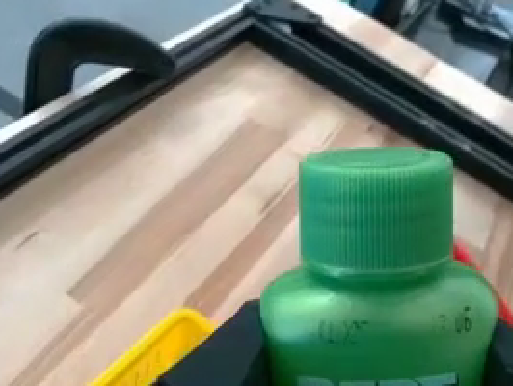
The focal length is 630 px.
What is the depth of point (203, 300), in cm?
36.4
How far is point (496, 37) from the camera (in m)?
2.524
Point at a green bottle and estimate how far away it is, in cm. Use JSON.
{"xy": [380, 315], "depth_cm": 8.2}
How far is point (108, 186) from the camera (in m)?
0.394
